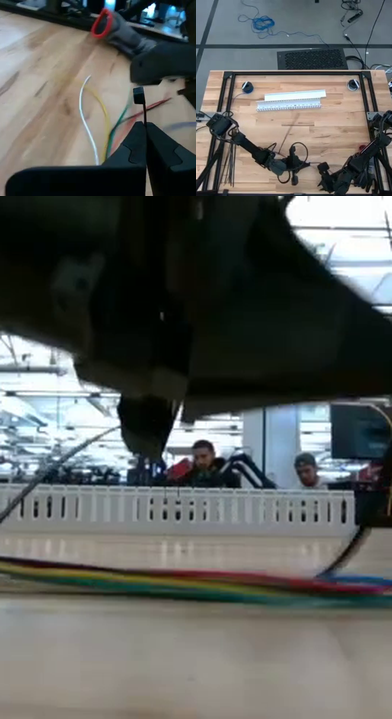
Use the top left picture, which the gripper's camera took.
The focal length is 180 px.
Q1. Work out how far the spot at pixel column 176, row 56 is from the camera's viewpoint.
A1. 0.128 m

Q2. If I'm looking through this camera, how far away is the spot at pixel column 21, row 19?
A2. 0.443 m

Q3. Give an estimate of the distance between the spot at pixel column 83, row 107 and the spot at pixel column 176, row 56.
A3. 0.132 m

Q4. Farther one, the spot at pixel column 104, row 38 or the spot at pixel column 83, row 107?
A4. the spot at pixel column 104, row 38

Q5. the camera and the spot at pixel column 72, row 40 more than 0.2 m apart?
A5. yes

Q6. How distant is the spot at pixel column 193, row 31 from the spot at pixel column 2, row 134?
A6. 0.213 m

